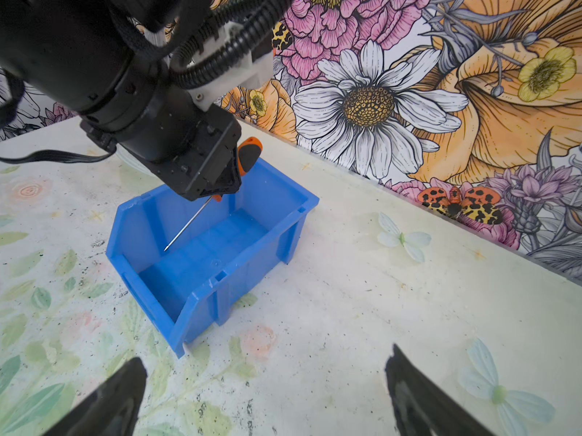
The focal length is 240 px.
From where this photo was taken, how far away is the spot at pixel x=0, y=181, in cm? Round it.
39 centimetres
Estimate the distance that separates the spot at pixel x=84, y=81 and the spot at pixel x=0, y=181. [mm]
510 millimetres
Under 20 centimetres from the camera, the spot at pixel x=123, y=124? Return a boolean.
true
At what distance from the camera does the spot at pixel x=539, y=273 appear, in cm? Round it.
49 centimetres
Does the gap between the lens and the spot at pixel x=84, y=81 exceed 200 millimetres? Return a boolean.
false
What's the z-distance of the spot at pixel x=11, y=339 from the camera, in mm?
246 millimetres
